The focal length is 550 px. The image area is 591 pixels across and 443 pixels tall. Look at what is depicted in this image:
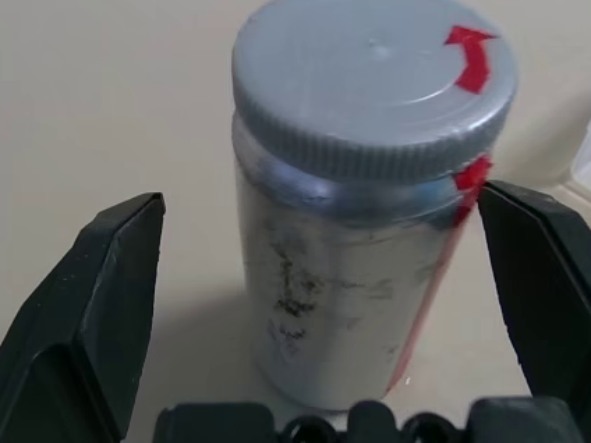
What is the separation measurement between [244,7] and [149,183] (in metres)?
0.13

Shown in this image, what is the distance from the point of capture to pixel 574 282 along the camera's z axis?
3.38 inches

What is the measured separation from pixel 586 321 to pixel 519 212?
0.03 meters

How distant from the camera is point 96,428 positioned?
0.09 meters

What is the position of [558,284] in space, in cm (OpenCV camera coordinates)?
(4.2, 1.0, 9.0)

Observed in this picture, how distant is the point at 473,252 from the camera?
0.22m

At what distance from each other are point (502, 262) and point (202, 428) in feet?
0.24

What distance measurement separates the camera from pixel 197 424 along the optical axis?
2.49 inches

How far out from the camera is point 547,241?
9.5cm

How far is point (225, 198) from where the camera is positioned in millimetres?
230

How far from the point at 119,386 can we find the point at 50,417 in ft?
0.04

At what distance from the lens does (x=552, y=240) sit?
3.71 inches

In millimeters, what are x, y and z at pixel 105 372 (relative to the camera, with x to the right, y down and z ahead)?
(-29, 23, 85)

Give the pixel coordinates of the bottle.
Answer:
(370, 205)

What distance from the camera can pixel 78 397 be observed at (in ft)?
0.27
